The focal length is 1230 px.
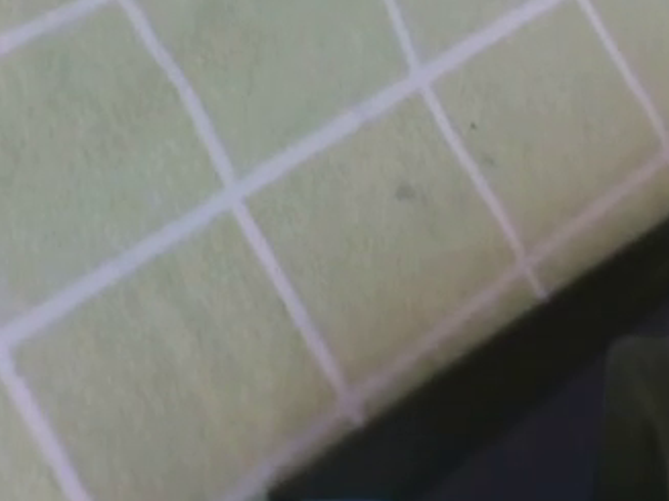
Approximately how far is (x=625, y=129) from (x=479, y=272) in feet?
0.163

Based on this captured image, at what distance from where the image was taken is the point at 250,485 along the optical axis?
0.196 metres

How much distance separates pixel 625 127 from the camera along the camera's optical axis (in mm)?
253

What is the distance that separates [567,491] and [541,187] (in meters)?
0.078

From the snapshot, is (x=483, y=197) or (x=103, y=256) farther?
(x=483, y=197)

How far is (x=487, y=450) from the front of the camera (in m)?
0.173

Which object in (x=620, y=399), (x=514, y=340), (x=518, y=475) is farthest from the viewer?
(x=514, y=340)

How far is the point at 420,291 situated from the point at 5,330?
7.5cm

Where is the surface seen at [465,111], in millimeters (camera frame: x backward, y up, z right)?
(-233, 26, 24)

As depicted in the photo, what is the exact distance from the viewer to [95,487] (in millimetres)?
182

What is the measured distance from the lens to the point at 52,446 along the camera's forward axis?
0.180 m

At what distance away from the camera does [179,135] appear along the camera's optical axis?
7.83 inches

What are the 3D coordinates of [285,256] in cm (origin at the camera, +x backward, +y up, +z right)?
(-20.7, -0.1, -0.8)

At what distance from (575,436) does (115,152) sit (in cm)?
8.1

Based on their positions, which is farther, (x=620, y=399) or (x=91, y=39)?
(x=91, y=39)

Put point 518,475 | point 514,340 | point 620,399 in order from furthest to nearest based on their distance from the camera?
point 514,340 > point 518,475 > point 620,399

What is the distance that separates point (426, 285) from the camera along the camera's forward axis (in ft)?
0.724

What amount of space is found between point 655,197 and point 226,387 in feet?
0.342

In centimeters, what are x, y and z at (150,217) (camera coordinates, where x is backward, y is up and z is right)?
(-19.4, 0.5, -2.9)

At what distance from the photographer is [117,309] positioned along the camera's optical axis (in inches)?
7.45

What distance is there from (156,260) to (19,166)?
26 mm

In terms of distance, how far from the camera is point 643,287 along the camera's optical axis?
0.215 m
